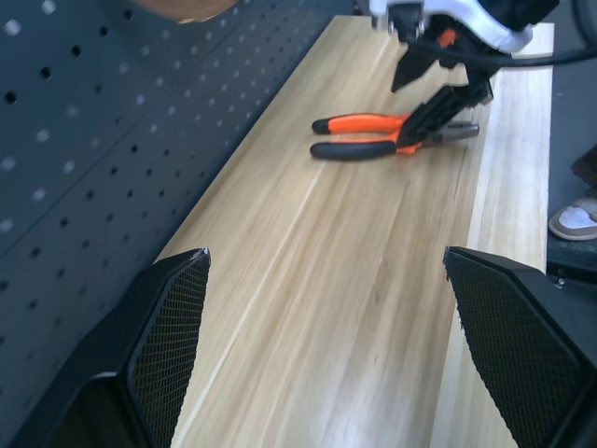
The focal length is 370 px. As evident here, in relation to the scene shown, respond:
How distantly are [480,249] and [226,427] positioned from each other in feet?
0.71

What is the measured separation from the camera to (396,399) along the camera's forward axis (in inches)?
8.71

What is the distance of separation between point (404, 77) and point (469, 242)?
161mm

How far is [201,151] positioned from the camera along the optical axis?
0.34 meters

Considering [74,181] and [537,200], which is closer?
[74,181]

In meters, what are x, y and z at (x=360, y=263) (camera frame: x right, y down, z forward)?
(0.047, 0.029, 0.282)

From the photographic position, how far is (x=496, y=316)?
79 mm

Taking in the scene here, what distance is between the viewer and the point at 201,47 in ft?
0.99

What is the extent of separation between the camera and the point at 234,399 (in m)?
0.24

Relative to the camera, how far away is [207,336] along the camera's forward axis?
26.4 centimetres

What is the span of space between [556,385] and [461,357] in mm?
188

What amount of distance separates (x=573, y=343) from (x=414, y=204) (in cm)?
25.8

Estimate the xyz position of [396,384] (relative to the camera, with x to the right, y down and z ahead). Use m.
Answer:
(0.061, 0.098, 0.227)

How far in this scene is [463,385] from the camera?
0.22 metres

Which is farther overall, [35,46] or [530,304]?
[35,46]

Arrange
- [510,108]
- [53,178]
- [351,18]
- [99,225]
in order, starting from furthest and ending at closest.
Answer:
[351,18] → [510,108] → [99,225] → [53,178]

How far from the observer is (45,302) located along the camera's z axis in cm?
23.1

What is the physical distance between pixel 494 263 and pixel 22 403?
11.46 inches

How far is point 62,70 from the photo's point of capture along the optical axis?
20.3cm

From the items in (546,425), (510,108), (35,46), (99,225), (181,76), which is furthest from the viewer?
(510,108)

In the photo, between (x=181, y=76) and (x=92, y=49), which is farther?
(x=181, y=76)

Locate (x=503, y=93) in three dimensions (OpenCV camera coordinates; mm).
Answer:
(215, -139, 383)

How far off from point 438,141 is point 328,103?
0.438 ft
